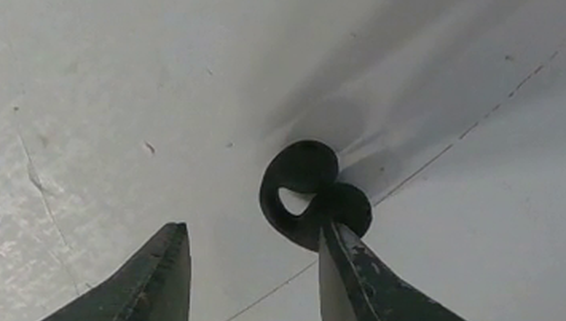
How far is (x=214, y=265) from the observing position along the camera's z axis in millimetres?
181

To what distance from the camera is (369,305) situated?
0.096m

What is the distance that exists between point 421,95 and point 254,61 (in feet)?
0.119

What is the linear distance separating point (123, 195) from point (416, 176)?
2.82 inches

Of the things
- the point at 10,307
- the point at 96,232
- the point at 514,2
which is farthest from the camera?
the point at 10,307

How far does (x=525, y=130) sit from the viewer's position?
14.9cm

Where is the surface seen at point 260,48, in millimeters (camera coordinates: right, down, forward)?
(-5, -23, 144)

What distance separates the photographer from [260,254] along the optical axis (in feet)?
0.580

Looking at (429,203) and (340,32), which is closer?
(340,32)

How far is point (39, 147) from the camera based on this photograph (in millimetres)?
165

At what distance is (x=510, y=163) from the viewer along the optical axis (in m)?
0.154

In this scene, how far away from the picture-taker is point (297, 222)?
0.162 metres

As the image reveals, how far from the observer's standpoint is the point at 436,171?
157 mm

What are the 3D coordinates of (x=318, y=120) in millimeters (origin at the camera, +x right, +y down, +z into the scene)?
(8, -9, 152)

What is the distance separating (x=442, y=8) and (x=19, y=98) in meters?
0.096

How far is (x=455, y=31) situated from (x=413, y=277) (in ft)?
0.222

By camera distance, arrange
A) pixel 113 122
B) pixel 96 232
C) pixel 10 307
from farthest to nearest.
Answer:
pixel 10 307, pixel 96 232, pixel 113 122

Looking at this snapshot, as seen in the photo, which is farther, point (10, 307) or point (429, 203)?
point (10, 307)

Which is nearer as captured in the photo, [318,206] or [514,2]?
[514,2]

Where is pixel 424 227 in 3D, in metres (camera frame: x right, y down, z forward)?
(0.034, 0.016, 0.166)

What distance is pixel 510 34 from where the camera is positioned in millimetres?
137

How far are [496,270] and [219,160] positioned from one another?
74 mm

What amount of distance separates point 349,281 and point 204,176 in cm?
6.7
